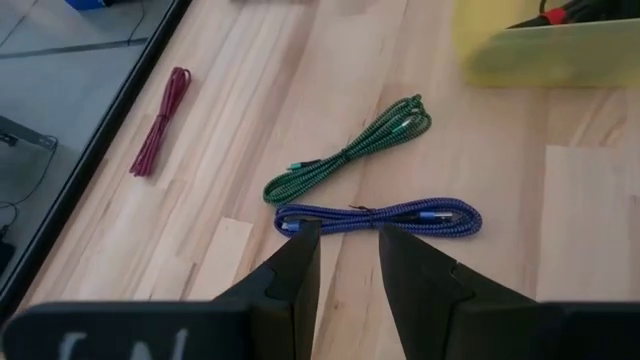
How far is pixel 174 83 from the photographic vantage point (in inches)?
17.26

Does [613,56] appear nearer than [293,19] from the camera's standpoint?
Yes

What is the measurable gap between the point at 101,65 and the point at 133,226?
3.00 meters

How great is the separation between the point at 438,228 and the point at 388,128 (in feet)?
0.31

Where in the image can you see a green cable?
[350, 150]

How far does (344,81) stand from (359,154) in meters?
0.10

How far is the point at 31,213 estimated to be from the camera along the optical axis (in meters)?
2.12

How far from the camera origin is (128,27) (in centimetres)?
279.0

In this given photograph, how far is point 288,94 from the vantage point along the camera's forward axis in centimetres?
37.1

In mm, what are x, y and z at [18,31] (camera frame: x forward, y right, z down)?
(3698, -3498, -1743)

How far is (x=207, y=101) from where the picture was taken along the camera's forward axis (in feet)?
1.39

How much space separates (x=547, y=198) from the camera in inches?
8.95

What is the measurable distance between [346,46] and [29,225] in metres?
2.61

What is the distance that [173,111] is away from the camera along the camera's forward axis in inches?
17.17

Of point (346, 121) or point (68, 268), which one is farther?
point (68, 268)

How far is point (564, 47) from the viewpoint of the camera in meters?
0.22

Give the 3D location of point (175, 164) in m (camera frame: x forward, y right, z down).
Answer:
(0.395, -0.180, -0.023)

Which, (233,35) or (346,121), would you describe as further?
(233,35)
